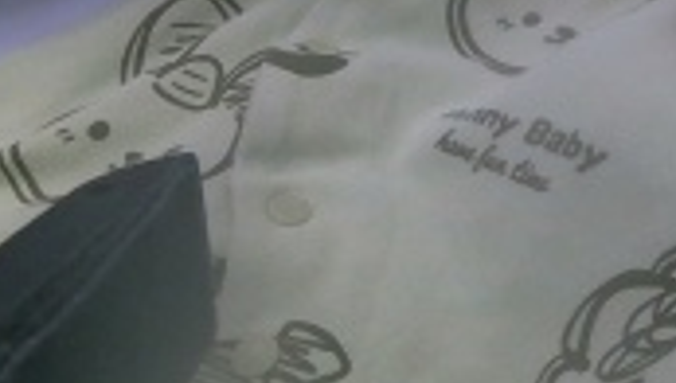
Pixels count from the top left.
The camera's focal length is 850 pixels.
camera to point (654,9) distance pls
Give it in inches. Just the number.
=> 8.0
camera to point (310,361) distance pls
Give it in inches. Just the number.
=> 6.6
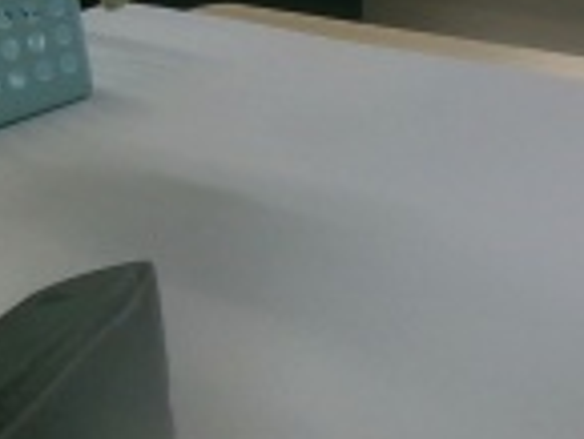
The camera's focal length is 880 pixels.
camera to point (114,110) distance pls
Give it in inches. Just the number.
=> 19.9
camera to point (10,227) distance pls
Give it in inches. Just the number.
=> 15.4
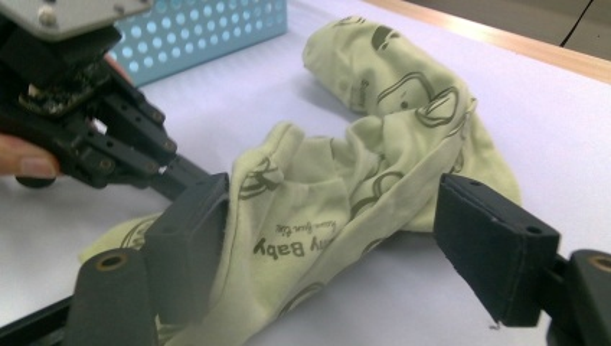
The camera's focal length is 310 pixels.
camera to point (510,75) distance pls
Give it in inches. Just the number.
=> 12.4
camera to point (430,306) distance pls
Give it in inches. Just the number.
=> 6.6
